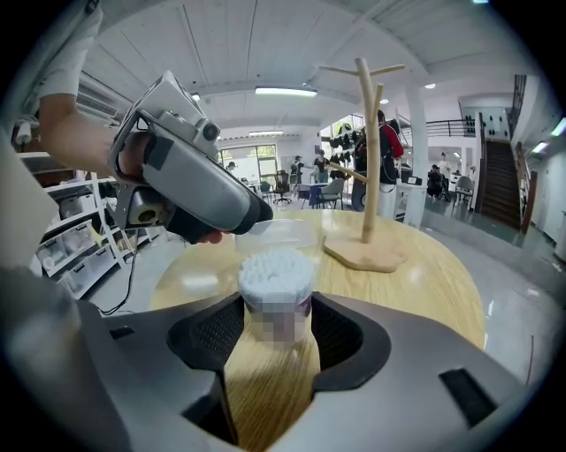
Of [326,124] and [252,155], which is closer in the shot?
[326,124]

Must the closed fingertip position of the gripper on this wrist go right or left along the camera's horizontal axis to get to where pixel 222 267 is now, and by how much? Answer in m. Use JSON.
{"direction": "left", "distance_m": 0.094}

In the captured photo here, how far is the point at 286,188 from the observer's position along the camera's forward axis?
4.595m

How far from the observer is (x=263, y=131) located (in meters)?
4.167

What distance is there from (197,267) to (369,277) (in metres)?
0.278

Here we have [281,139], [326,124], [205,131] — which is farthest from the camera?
[281,139]

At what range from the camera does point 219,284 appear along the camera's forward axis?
17.6 centimetres

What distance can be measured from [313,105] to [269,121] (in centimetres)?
154.7

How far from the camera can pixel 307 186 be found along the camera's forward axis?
2927 mm

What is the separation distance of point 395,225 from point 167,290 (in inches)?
20.74

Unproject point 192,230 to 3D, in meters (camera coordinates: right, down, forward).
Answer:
(-0.085, 0.004, 0.115)

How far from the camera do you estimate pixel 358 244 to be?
0.217 m

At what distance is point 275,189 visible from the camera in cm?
484.6

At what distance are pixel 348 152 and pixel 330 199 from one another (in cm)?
132.1

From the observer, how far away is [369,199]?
0.648 ft

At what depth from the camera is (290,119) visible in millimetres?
3802

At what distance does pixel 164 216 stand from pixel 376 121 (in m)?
0.313

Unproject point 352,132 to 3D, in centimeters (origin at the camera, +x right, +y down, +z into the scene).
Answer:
(159.8, -209.7, 241.4)

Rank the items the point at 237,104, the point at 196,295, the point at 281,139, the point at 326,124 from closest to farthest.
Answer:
the point at 196,295 < the point at 237,104 < the point at 326,124 < the point at 281,139

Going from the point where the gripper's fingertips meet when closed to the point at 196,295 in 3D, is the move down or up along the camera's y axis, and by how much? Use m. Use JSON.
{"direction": "down", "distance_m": 0.041}

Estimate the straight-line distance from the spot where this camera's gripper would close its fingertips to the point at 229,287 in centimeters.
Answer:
9.6

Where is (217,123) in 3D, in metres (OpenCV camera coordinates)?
(-2.005, -3.332, 3.434)

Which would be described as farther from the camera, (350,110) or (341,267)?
(350,110)

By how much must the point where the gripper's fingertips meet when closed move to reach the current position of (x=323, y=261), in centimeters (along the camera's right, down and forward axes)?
(7.5, 0.3, 9.7)

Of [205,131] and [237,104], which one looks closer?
[205,131]

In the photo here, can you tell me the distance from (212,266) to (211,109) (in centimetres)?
428.0

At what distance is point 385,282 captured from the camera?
140mm
